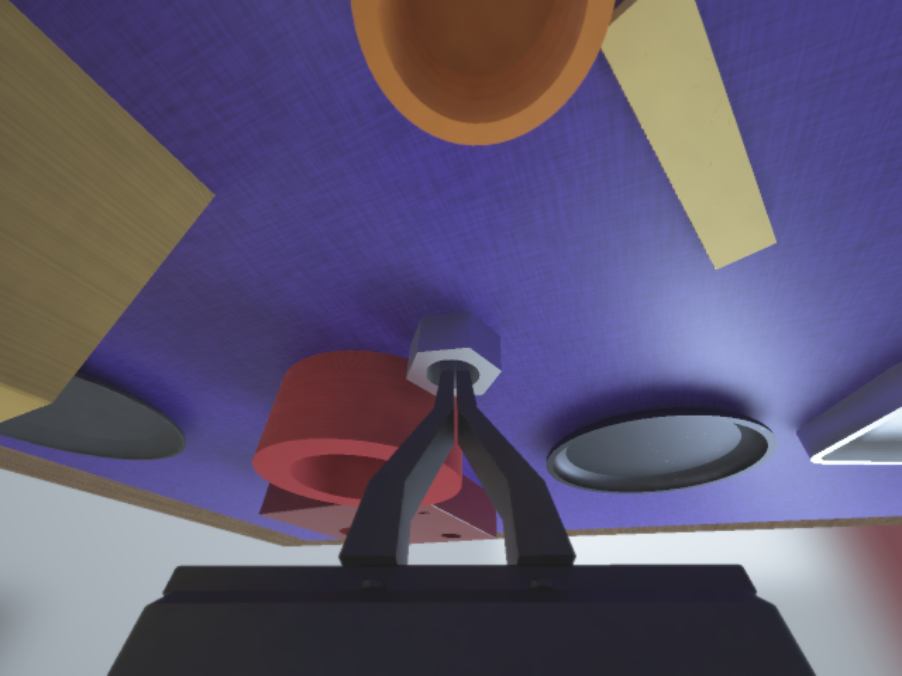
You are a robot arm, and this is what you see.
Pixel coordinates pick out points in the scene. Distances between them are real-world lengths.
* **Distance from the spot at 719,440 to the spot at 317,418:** 25.4 centimetres
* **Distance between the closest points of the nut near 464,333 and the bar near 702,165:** 8.6 centimetres
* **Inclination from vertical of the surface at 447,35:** 90°
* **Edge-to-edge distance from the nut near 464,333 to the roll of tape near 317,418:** 0.7 centimetres
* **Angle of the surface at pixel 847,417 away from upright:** 0°
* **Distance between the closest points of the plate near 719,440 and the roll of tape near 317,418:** 6.6 centimetres
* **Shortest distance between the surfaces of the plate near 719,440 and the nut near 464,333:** 8.6 centimetres
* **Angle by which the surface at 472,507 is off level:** 90°
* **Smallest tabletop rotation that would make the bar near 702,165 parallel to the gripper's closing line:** 48°
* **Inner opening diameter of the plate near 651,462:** 13.3 centimetres
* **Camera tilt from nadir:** 52°
